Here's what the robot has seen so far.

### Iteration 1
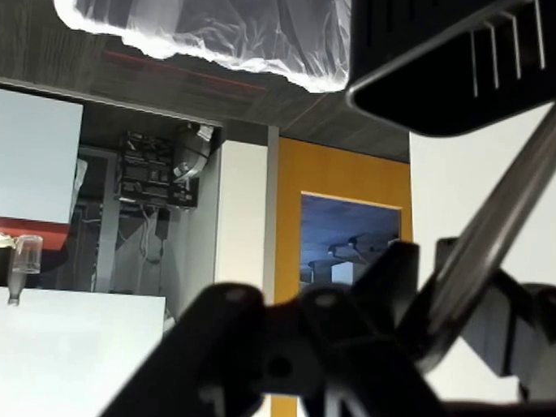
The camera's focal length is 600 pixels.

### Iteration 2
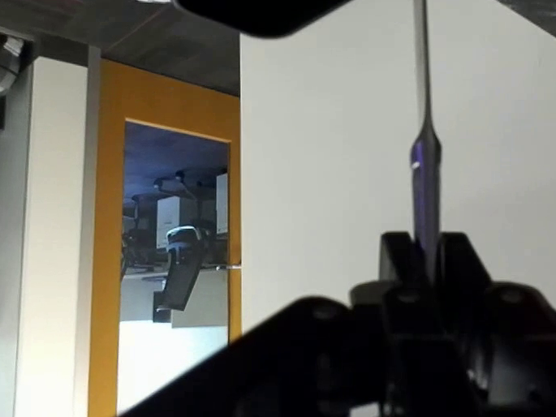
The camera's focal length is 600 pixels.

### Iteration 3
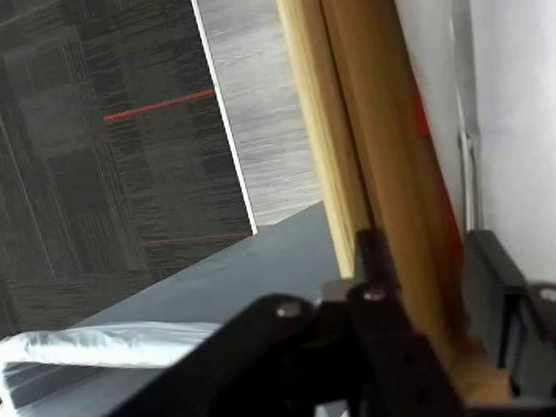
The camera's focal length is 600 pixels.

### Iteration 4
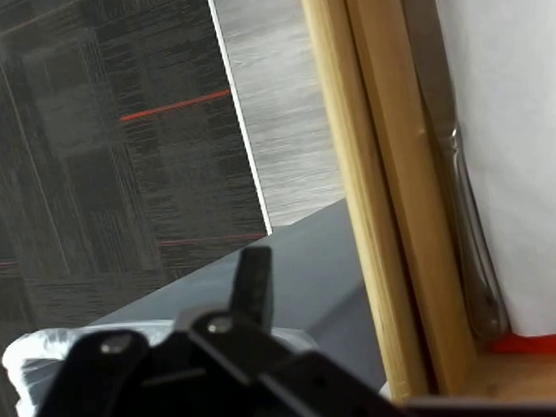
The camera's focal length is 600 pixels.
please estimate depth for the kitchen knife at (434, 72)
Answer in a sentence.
Along the camera's viewing axis, the kitchen knife at (434, 72) is 29 cm out.
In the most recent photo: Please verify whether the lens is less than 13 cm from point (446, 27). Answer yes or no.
no
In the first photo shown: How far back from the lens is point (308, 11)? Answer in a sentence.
Point (308, 11) lies at roughly 76 cm from the camera.
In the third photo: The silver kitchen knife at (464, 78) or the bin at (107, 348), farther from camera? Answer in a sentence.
Of the silver kitchen knife at (464, 78) and the bin at (107, 348), the one with the larger depth is the bin.
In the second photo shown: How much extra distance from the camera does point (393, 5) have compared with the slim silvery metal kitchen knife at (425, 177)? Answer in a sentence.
Behind the slim silvery metal kitchen knife at (425, 177), at a greater camera distance, sits point (393, 5), by 65 cm.
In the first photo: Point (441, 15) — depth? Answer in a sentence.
The distance from the camera to point (441, 15) is 18 cm.
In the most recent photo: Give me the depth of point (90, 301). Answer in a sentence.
Point (90, 301) is at a depth of 183 cm.
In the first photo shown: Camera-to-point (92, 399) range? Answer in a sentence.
The camera is separated from point (92, 399) by 271 cm.
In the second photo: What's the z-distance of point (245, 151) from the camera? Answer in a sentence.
From the lens, point (245, 151) is about 106 cm away.
